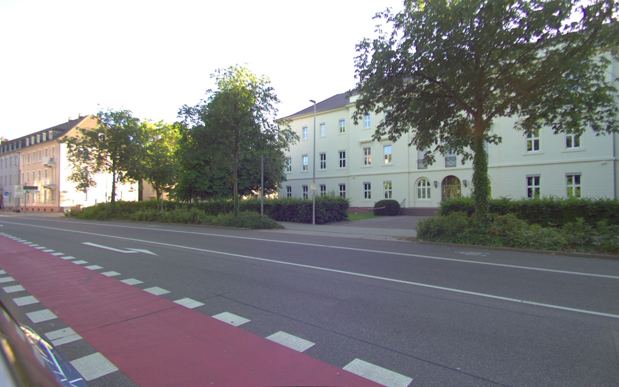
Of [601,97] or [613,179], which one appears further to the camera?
[613,179]

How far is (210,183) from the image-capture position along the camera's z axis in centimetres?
3335

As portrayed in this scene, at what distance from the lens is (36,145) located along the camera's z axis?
59.1 m

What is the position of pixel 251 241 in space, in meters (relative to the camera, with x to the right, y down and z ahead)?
(-2.07, 1.85, 12.54)

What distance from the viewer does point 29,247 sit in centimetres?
1083

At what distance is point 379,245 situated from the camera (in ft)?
37.3

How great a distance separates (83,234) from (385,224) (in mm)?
17596

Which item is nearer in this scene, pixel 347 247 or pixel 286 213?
pixel 347 247

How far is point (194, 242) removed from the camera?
1210 cm

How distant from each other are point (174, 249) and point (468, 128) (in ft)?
39.9

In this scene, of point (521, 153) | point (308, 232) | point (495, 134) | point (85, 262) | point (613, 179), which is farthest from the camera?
point (521, 153)

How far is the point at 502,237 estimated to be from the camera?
36.0 feet

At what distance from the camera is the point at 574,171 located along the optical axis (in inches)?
1001

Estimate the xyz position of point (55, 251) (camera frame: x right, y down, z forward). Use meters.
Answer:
(-7.43, 1.71, 9.60)

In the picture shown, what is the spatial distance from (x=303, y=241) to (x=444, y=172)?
79.6ft

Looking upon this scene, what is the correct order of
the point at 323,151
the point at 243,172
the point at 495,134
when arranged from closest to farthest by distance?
the point at 495,134
the point at 243,172
the point at 323,151

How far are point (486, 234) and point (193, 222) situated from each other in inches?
711

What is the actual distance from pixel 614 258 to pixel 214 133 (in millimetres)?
18101

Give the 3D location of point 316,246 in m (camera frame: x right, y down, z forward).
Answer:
(0.39, 1.77, 10.87)

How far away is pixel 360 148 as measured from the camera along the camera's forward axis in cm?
3823

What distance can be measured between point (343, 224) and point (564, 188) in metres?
18.3

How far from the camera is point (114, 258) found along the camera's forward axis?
8404 mm
